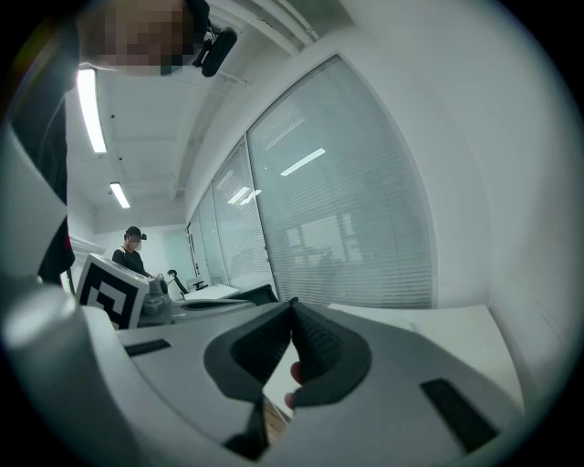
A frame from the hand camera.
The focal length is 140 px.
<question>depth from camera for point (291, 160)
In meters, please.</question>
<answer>About 0.867 meters</answer>
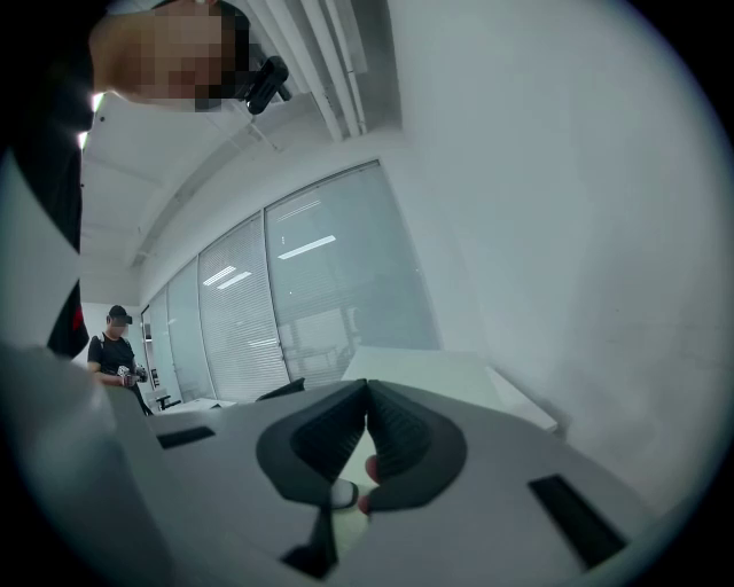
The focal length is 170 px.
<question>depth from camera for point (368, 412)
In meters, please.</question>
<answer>About 0.096 meters</answer>
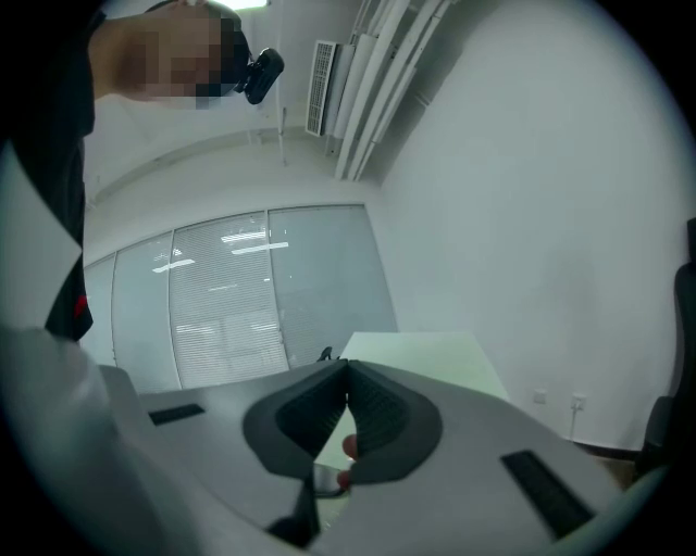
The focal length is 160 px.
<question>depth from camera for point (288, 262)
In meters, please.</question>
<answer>About 1.442 meters</answer>
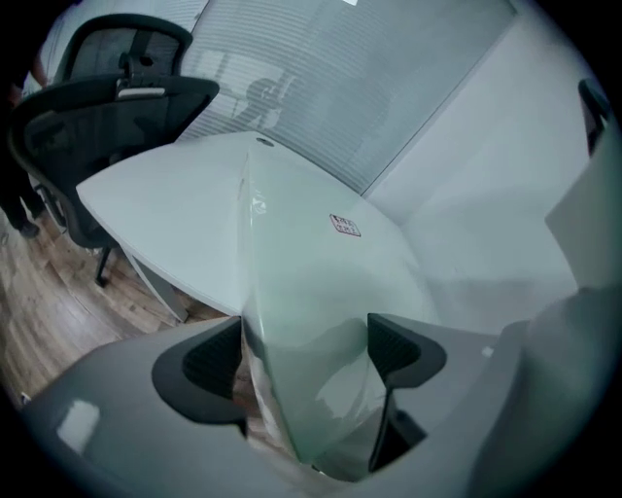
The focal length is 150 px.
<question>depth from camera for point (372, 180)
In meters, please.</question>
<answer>About 0.592 meters</answer>
